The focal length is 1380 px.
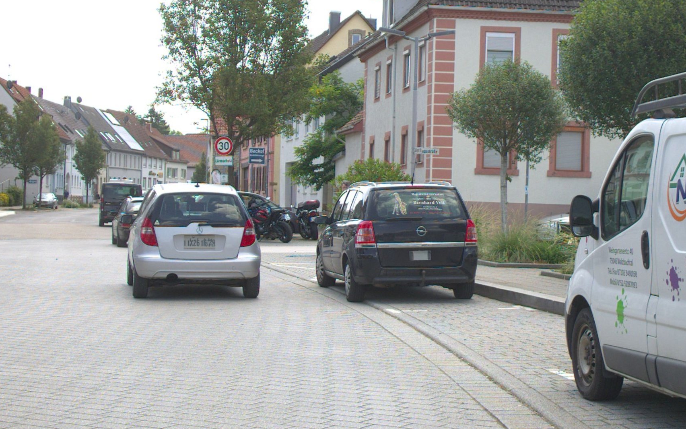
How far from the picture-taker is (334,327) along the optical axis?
15.3m

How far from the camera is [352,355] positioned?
1268cm

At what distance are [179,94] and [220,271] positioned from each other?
87.4 feet

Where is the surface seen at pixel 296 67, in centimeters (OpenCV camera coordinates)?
(-147, -468, 4402)

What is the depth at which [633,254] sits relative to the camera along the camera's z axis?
8.77m

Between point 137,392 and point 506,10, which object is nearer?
point 137,392

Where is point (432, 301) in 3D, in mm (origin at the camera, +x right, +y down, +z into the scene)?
(1189, 1147, 18259)

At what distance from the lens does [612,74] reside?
19174mm

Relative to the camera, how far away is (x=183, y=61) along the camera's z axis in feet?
148

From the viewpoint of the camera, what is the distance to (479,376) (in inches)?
439

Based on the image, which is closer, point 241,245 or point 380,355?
point 380,355

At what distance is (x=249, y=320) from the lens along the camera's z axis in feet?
51.9

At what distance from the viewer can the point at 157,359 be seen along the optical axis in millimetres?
12297

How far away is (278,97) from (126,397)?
3250 centimetres

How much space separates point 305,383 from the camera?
423 inches

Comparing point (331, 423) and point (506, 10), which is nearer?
point (331, 423)

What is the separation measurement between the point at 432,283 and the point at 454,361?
18.8ft

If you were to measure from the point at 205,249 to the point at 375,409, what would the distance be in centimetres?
891

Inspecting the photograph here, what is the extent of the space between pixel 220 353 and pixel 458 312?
4.80 m

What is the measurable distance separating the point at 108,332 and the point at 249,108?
2913 centimetres

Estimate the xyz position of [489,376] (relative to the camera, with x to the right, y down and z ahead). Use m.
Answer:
(1.19, 1.31, 11.22)

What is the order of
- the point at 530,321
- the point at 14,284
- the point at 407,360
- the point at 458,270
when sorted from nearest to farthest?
the point at 407,360 < the point at 530,321 < the point at 458,270 < the point at 14,284

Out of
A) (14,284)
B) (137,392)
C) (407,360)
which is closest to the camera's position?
(137,392)
